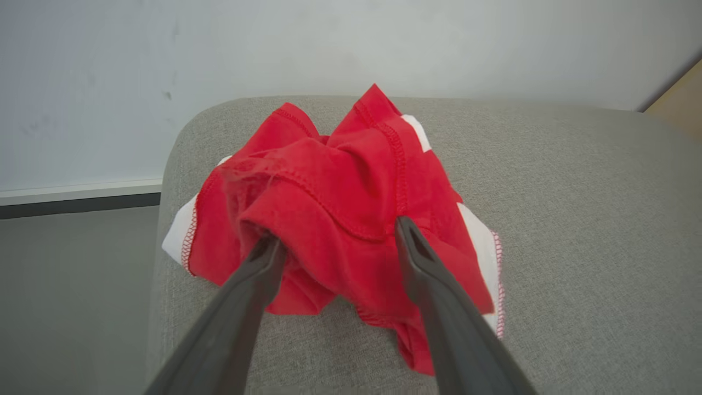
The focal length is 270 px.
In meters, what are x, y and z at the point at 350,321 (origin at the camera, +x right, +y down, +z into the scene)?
(-0.001, 0.056, 0.142)

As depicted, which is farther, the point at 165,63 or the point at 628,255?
the point at 165,63

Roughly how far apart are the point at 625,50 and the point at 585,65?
79 mm

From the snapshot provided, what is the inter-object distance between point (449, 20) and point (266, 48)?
0.267 m

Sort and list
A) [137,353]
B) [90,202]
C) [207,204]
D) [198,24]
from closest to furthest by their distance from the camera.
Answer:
[207,204]
[198,24]
[137,353]
[90,202]

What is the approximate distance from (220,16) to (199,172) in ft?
0.837

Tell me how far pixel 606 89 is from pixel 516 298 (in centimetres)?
66.1

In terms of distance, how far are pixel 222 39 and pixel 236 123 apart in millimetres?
200

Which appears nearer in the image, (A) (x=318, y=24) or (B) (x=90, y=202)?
(A) (x=318, y=24)

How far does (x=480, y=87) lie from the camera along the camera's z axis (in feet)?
1.580

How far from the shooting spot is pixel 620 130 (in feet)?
1.079

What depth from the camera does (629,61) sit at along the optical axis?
0.484 m

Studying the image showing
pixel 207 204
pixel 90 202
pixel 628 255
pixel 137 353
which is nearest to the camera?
pixel 207 204

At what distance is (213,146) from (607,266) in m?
0.311

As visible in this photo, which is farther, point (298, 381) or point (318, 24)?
point (318, 24)

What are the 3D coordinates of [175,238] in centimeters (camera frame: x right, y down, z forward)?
(-8.0, 1.0, 12.0)

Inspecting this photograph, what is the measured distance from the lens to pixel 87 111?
0.376m

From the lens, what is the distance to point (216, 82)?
1.268 feet

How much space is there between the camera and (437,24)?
1.249 feet

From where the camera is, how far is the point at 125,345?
38.6 cm

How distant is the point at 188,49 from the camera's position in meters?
0.344

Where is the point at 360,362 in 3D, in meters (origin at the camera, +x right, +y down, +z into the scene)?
(0.004, 0.073, 0.132)

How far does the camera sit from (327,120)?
0.234 meters
